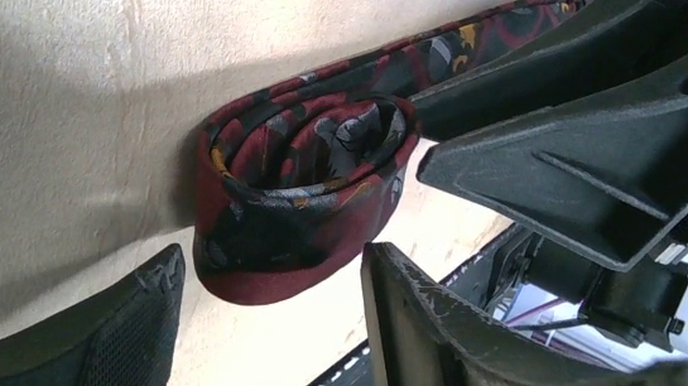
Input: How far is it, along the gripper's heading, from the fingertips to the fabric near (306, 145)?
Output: Roughly 34 mm.
